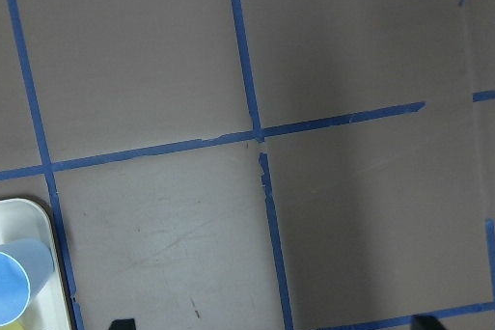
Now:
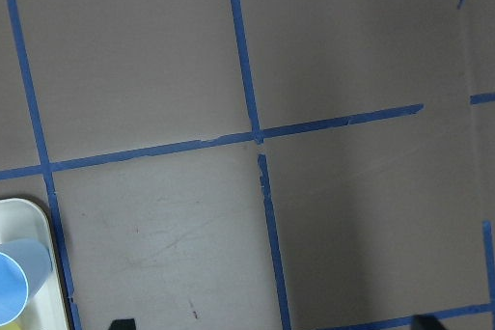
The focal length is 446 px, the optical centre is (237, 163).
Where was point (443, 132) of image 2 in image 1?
[445, 130]
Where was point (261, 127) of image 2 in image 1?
[262, 126]
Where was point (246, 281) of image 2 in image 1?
[248, 280]
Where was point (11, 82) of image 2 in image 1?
[12, 82]
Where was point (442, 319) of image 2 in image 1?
[442, 319]
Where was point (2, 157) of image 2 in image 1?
[3, 157]
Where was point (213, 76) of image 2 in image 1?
[214, 75]
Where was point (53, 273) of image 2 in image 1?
[55, 273]
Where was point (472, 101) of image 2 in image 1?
[474, 99]
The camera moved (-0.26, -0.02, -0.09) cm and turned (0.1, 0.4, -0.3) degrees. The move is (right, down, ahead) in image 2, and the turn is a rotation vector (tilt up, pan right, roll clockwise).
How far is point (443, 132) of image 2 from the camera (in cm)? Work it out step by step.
Match in image 1: (445, 130)
Lens distortion: small
With the camera's turn undone = (445, 130) rotated by (-0.1, -0.4, 0.3) degrees = (441, 132)
Parallax in x = 441 - 443 = -2 px, too small to triangulate
Estimated depth ~ 49.4 cm
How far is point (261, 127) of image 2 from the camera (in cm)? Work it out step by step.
Match in image 1: (262, 126)
Lens distortion: small
With the camera's turn undone = (262, 126) rotated by (-0.1, -0.4, 0.3) degrees = (259, 127)
Parallax in x = 259 - 261 = -2 px, too small to triangulate
Estimated depth ~ 49.3 cm
